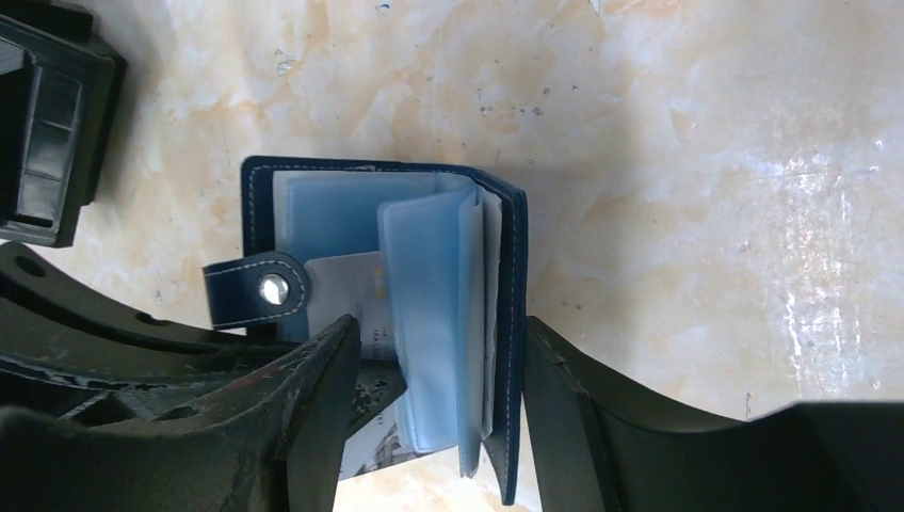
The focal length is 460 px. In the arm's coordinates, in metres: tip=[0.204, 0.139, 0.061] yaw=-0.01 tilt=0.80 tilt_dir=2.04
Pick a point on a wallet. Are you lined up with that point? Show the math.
Wallet: at (387, 240)
Going straight down, the gripper lands at: (440, 322)
Offset right in the picture ≈ -0.014 m
Offset up in the picture ≈ 0.027 m
Picture right, in the arm's axes = (cos(yaw), sin(yaw)) = (cos(-0.01), sin(-0.01)) = (1.000, -0.010)
Picture up, in the arm's axes = (-sin(yaw), cos(yaw)) = (0.010, 1.000)
Move = offset right · picture right + offset up · picture up = -0.014 · (1.000, -0.010) + 0.027 · (0.010, 1.000) = (-0.014, 0.027) m
Target = tip + move = (0.204, 0.139) + (-0.014, 0.027) = (0.190, 0.166) m
Distance to move = √((-0.014)² + 0.027²) = 0.030 m
Lined up (within 0.02 m)? 0.030 ≥ 0.02, so no
